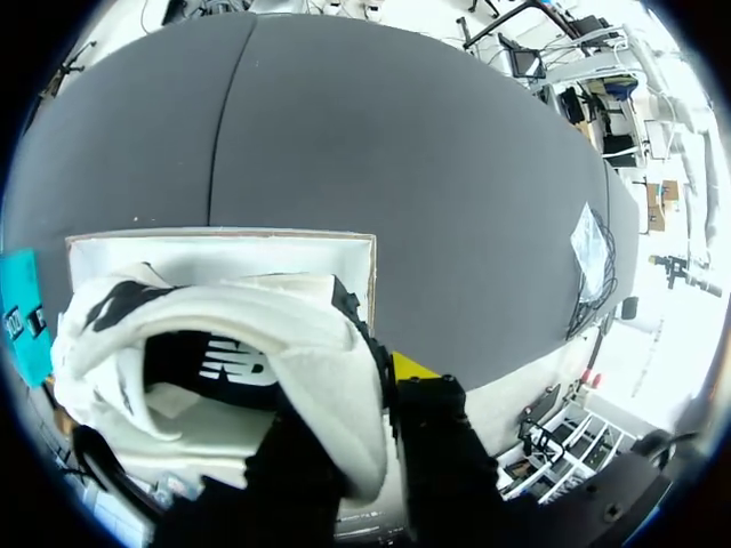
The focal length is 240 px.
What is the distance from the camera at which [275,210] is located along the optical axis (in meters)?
0.269

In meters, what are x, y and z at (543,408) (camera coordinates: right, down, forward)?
(2.143, 1.724, 2.022)

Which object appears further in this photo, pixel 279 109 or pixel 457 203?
pixel 457 203

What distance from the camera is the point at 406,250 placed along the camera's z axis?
32.8 centimetres

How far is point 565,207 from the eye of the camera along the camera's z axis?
445 mm

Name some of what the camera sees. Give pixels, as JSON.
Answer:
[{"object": "shoe", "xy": [227, 343]}, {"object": "white box", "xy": [227, 246]}]

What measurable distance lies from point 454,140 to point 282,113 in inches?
10.02

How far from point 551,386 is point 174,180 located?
11.783 feet

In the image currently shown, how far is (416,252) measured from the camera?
1.094 feet

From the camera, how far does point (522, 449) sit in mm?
2058

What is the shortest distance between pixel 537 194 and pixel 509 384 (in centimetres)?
204.0

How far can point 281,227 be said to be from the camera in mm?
275

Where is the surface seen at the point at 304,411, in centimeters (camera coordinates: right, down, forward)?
(-2.0, 4.4, 6.3)

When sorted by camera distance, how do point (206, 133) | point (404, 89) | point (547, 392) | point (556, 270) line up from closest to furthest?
point (206, 133) → point (404, 89) → point (556, 270) → point (547, 392)

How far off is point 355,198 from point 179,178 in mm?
239

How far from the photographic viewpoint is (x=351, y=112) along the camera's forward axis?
0.272 m

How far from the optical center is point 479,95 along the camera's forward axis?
323 millimetres

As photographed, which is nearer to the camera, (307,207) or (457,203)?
(307,207)
